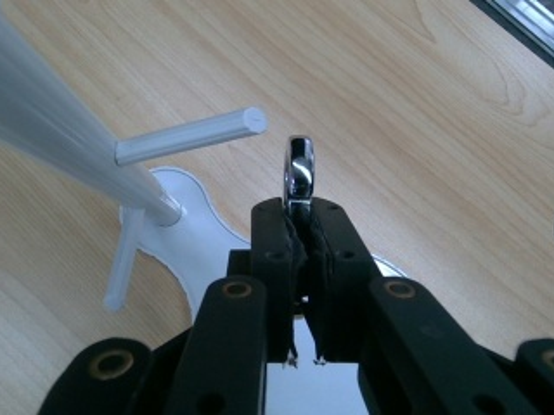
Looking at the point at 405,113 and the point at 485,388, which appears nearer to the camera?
the point at 485,388

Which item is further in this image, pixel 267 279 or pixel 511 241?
pixel 511 241

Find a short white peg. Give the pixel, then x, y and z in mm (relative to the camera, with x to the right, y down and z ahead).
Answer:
(191, 135), at (-24, -20, 102)

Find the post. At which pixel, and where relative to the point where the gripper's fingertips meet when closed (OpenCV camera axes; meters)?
(26, 104), offset (-0.054, -0.027, -0.041)

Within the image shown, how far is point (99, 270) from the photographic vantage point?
24.3 cm

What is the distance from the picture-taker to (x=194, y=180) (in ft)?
0.798

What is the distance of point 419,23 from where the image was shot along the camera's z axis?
0.287 metres

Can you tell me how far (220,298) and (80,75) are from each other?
10.13 inches

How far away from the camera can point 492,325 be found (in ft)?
0.843

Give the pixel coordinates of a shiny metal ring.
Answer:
(300, 170)

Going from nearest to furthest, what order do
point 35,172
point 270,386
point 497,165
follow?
point 270,386 → point 35,172 → point 497,165

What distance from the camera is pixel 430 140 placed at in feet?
0.897

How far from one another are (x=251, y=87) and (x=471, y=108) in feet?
0.529

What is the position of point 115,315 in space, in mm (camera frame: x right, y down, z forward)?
(-105, 70, 239)

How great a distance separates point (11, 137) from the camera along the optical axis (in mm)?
78

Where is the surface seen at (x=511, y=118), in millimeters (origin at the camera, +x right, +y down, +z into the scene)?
(171, -65, 281)

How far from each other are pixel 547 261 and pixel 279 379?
0.202 meters

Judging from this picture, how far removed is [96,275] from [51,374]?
0.218 feet

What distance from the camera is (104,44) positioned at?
0.266 metres

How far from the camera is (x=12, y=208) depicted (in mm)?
244
